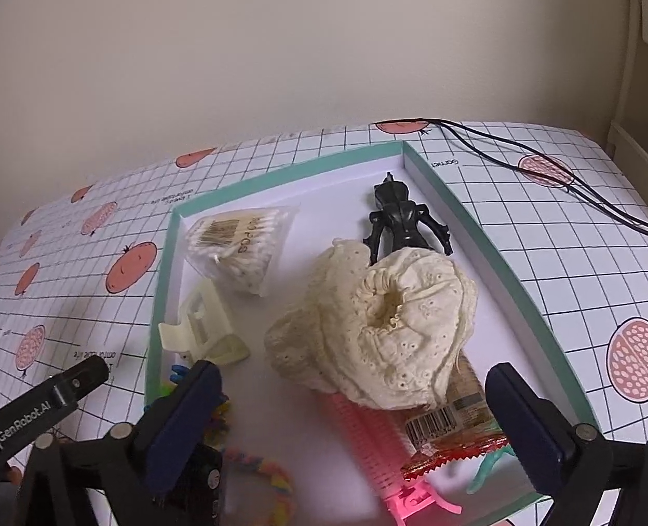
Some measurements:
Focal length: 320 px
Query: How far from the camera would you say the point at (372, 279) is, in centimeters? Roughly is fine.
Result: approximately 13cm
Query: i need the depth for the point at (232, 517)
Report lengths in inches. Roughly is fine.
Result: approximately 5in
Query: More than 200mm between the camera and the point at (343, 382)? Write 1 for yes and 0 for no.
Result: 0
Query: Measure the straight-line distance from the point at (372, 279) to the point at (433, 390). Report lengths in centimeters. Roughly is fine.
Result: approximately 5cm
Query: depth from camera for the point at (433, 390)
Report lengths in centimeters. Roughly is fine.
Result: approximately 11cm
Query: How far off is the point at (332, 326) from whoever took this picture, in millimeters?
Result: approximately 119mm
